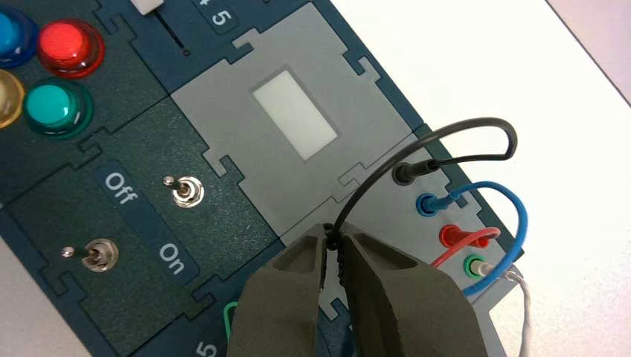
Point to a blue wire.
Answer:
(523, 222)

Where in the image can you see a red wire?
[466, 239]

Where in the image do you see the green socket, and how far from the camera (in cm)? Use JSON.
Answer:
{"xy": [476, 265], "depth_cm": 18.1}

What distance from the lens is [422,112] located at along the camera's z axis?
7.54 inches

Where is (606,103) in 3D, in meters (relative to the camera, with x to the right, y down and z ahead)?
(0.197, -0.050, 0.211)

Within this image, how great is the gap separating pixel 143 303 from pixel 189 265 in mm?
29

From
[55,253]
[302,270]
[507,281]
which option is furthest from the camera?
[507,281]

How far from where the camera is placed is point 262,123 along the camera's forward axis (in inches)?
7.05

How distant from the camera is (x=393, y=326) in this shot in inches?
2.77

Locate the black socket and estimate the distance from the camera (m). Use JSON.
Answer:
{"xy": [406, 172], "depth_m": 0.176}

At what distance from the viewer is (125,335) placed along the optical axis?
16.0 centimetres

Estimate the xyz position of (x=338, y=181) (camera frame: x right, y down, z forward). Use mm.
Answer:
(14, 2, 181)

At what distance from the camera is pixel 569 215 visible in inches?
7.78

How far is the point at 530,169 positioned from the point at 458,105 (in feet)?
0.200

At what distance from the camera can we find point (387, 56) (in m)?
0.192

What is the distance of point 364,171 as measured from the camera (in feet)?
0.599

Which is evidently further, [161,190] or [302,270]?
[161,190]

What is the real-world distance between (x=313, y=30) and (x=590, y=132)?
7.56 inches

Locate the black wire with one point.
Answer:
(477,123)

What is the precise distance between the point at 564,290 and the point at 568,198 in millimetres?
57

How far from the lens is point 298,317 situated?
70mm
